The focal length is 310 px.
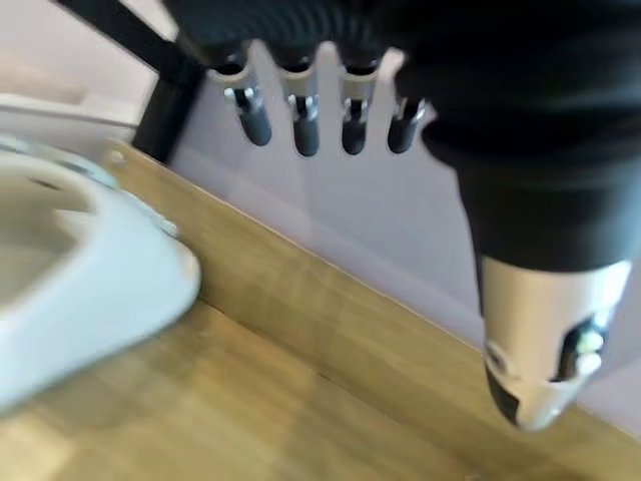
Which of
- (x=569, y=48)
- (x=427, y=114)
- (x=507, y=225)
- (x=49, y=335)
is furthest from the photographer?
(x=427, y=114)

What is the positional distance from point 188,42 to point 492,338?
11.0 cm

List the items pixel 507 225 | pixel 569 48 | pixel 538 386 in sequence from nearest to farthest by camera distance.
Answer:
pixel 569 48, pixel 507 225, pixel 538 386

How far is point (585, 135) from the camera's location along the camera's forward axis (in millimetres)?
48

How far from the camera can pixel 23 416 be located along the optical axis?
16.2cm

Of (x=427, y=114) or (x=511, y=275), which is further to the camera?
(x=427, y=114)

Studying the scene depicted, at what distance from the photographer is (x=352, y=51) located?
98mm

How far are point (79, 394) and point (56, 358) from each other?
37mm

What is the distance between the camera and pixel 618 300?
34.7 centimetres

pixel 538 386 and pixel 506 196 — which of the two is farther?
pixel 538 386

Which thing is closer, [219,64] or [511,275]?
[511,275]

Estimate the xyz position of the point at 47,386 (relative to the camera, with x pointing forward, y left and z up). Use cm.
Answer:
(17.1, 15.3, -7.1)

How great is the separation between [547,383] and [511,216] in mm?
53

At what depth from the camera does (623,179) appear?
5.0 centimetres

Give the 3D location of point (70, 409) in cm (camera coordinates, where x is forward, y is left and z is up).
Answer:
(17.6, 14.5, -8.6)

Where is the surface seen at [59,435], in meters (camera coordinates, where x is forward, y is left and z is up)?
(0.165, 0.142, -0.095)

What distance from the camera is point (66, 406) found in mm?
176

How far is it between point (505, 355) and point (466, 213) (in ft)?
0.138

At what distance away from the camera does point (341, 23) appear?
0.197 ft

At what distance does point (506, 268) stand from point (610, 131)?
1.23 inches

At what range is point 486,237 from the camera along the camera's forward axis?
68 mm

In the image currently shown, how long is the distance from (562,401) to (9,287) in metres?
0.289

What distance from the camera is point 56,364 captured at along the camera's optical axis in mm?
162
